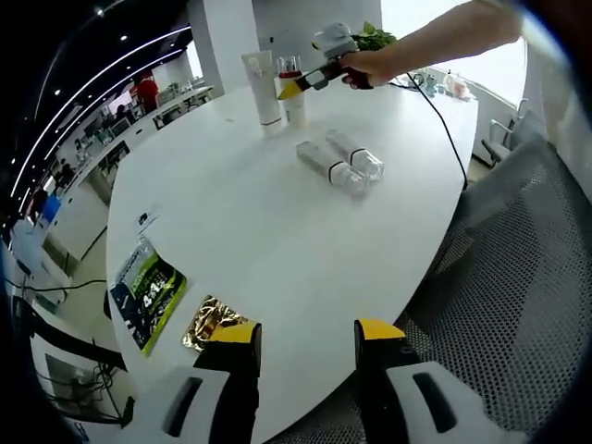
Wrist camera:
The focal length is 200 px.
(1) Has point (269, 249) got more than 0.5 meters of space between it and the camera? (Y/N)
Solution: N.
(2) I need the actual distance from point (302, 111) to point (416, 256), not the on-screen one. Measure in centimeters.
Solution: My estimate is 34.3 centimeters.
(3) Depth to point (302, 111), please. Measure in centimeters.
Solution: The depth is 34.5 centimeters.
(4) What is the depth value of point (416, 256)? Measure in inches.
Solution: The camera is 7.1 inches from point (416, 256).
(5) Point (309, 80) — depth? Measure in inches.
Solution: Roughly 10.5 inches from the viewpoint.
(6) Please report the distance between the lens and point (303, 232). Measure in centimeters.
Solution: 21.3 centimeters.
